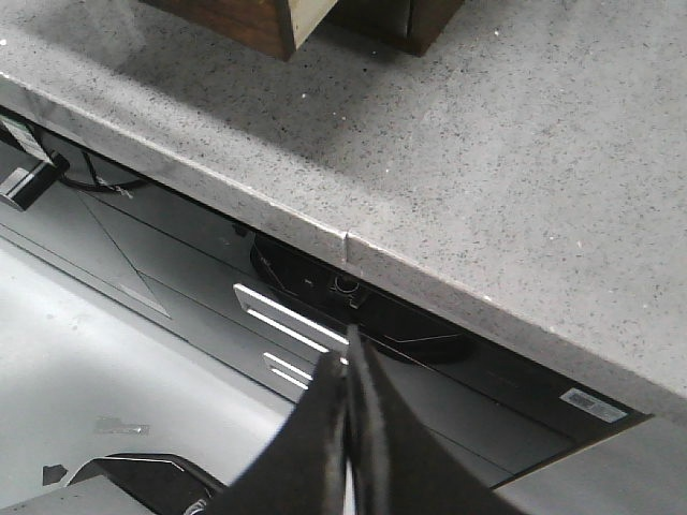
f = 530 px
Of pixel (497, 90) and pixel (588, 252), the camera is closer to pixel (588, 252).
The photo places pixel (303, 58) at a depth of 0.42 m.
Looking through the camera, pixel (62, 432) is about 1.12 m away.
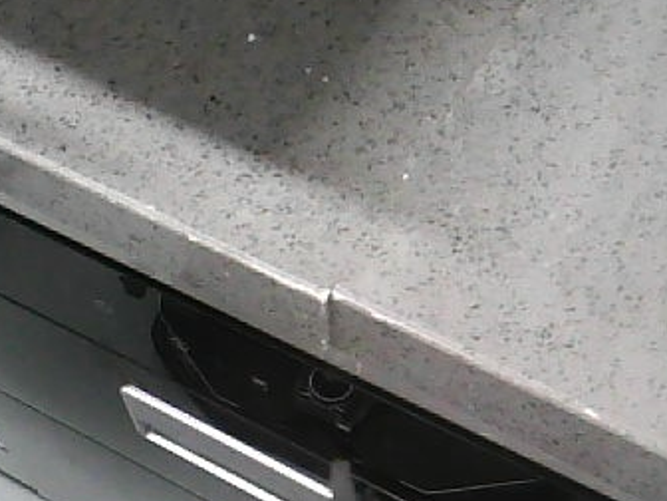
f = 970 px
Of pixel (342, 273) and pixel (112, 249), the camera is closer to pixel (342, 273).
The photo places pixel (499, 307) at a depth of 0.34 m.
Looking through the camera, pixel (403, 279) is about 0.34 m away.
